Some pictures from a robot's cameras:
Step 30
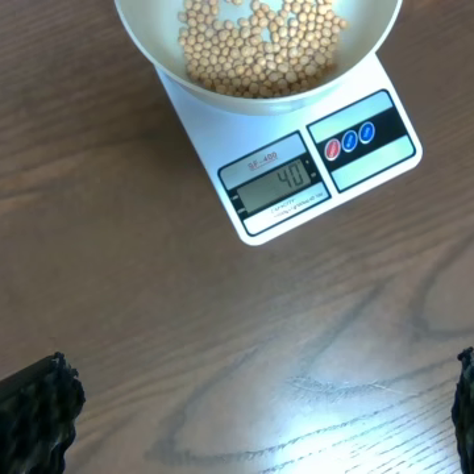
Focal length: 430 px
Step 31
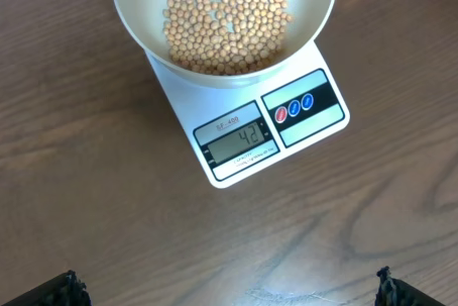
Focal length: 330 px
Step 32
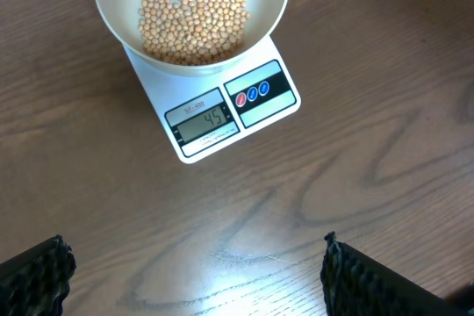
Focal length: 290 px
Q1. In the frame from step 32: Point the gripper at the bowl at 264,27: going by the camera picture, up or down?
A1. Up

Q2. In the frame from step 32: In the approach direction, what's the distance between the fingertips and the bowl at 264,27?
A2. ~205 millimeters

